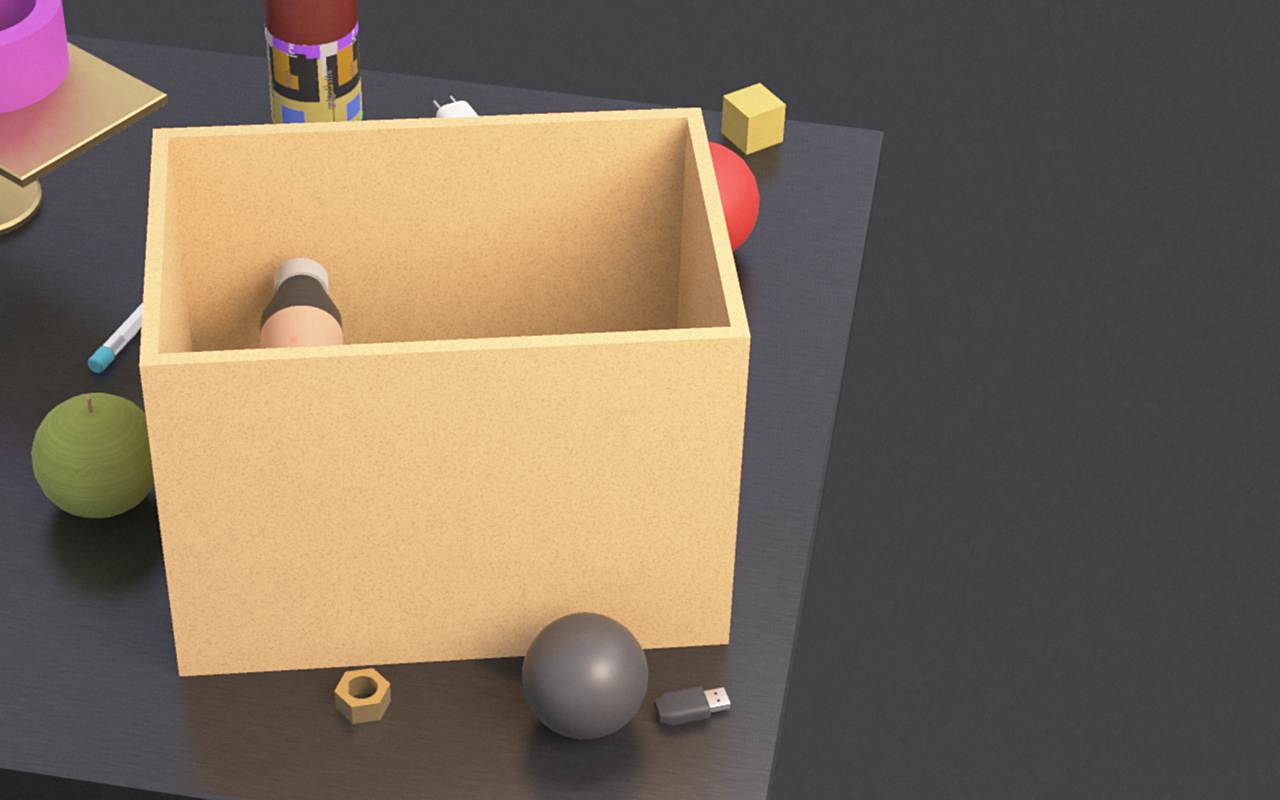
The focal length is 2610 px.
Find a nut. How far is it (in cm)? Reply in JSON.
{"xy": [359, 686], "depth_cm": 140.3}
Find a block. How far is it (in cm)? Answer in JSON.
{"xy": [753, 118], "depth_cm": 177.6}
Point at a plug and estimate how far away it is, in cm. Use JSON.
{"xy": [690, 705], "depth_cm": 139.3}
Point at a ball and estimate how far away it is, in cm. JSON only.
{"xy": [585, 675], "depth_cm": 134.2}
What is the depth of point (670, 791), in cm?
136.1
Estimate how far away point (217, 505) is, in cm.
133.4
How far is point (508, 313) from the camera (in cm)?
151.8
